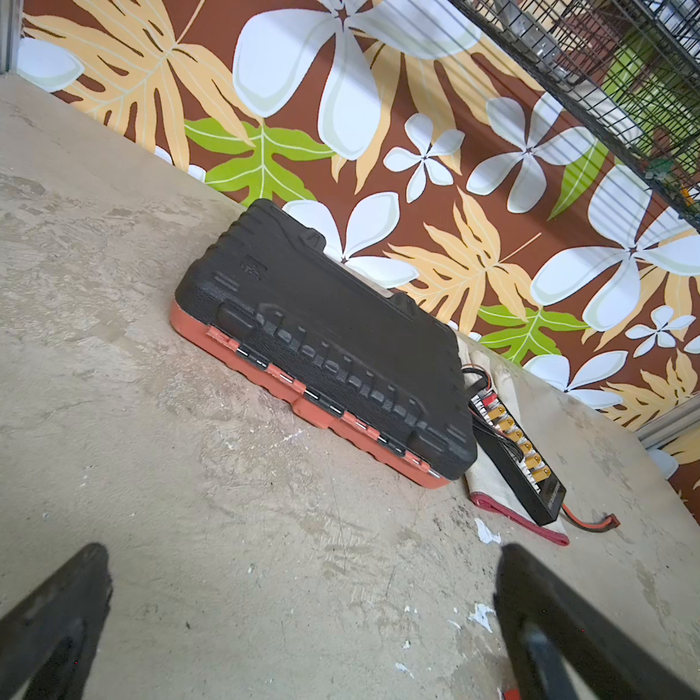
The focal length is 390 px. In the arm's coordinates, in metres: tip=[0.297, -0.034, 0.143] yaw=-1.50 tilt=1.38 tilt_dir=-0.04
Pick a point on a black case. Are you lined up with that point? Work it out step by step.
Black case: at (369, 351)
Where the gripper would land if lowered vertically: (140, 699)
Error right in the image ≈ 0.106 m
Error up in the image ≈ 0.206 m
Image right, in the arm's axes = (cos(yaw), sin(yaw)) = (cos(-1.50), sin(-1.50)) = (0.071, -0.997)
Image up, in the arm's axes = (-sin(yaw), cos(yaw)) = (0.997, 0.071)
Move = error right * image right + error up * image up = 0.106 * (0.071, -0.997) + 0.206 * (0.997, 0.071) = (0.213, -0.091) m
Goal = tip + move = (0.297, -0.034) + (0.213, -0.091) = (0.510, -0.125) m
Distance to move = sqrt(0.213^2 + (-0.091)^2) = 0.232 m
Lined up (within 0.02 m)? 0.232 >= 0.02, so no
